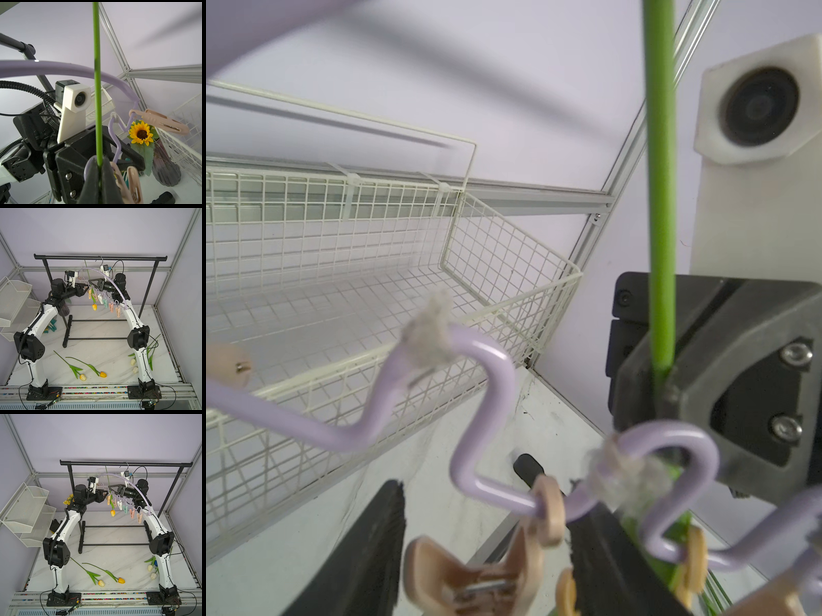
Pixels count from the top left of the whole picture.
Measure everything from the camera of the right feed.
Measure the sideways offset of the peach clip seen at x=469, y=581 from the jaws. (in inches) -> 0.2 inches to the left
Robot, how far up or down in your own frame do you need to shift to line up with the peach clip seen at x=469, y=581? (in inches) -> 0.5 inches down
